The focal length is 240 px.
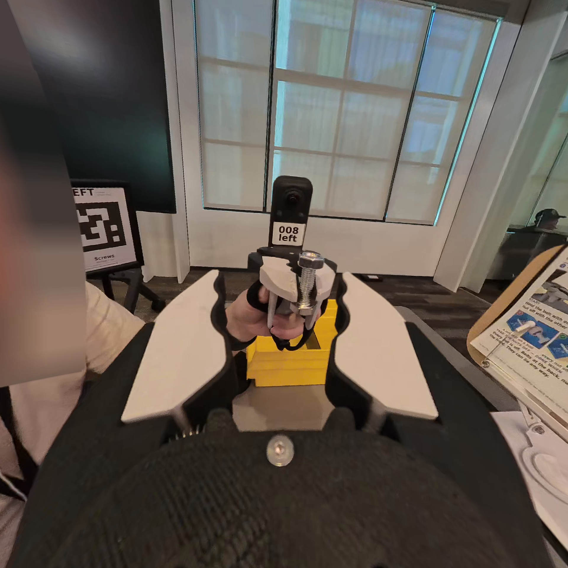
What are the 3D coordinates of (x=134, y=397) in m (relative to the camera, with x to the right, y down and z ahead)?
(-0.040, 0.031, 0.064)

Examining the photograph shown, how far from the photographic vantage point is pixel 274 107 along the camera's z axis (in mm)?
2498

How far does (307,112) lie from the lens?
2544 millimetres

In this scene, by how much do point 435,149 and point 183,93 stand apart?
2832 millimetres

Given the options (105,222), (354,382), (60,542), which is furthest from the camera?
(105,222)

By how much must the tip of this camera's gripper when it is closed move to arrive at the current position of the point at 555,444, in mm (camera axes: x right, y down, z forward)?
(475, 286, 270)

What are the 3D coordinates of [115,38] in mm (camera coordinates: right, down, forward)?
(-726, -1056, 1026)

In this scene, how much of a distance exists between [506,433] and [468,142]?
137.87 inches

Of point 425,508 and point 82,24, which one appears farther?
point 82,24

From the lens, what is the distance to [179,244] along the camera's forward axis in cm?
254.2

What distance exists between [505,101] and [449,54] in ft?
2.53

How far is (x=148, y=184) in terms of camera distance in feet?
4.16

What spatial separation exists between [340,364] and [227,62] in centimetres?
317.2

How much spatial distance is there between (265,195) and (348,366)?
2952mm

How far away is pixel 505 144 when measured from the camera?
250.3 centimetres

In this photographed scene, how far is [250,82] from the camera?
7.848 ft

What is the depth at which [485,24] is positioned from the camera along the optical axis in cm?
241.9

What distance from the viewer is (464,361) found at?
620mm

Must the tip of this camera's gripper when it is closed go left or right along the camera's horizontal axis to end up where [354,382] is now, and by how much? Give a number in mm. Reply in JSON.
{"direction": "right", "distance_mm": 22}

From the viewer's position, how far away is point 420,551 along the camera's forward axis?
1.50 inches

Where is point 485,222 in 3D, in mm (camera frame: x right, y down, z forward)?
(2456, -747, 2899)

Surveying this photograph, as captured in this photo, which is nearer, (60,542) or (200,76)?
(60,542)

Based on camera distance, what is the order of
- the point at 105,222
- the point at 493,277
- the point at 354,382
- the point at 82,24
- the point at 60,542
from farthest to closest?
1. the point at 493,277
2. the point at 82,24
3. the point at 105,222
4. the point at 354,382
5. the point at 60,542

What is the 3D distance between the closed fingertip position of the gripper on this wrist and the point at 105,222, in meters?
0.89

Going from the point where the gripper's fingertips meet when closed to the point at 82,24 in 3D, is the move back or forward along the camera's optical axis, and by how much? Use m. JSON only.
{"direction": "forward", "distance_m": 0.850}

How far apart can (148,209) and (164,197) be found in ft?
0.38

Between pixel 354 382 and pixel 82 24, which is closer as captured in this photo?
pixel 354 382
